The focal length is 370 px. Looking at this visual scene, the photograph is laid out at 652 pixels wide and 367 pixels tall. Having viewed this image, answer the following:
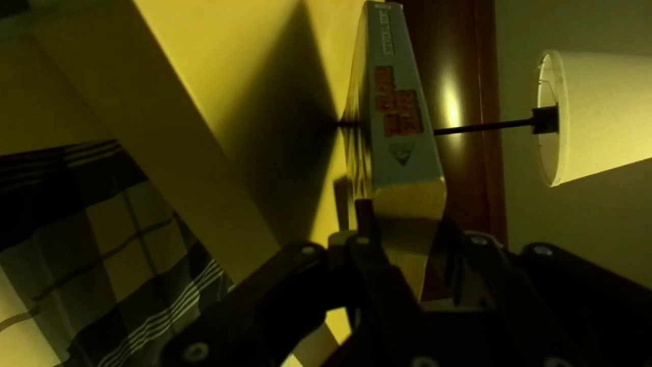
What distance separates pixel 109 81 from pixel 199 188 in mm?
59

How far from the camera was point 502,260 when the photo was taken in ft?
0.38

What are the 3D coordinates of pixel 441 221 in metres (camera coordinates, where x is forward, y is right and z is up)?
(0.148, 0.045, -0.014)

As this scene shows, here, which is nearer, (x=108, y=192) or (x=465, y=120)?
(x=108, y=192)

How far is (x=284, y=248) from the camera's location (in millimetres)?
122

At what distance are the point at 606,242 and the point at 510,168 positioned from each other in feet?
1.69

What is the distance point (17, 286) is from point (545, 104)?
30.68 inches

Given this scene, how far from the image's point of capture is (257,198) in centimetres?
18.2

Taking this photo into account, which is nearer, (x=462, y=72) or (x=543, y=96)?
(x=543, y=96)

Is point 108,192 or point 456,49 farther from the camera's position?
point 456,49

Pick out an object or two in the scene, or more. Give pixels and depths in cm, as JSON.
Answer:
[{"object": "book", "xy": [403, 158], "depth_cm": 14.3}]

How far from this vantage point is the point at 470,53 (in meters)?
1.69

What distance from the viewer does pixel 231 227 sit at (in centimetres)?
19.6

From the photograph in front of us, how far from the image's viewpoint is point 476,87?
173.5 cm

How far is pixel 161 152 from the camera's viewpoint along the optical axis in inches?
6.50

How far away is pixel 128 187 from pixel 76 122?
49.1 centimetres

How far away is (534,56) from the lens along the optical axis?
1.61m

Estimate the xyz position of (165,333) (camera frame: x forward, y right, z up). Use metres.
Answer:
(0.655, -0.286, -0.260)
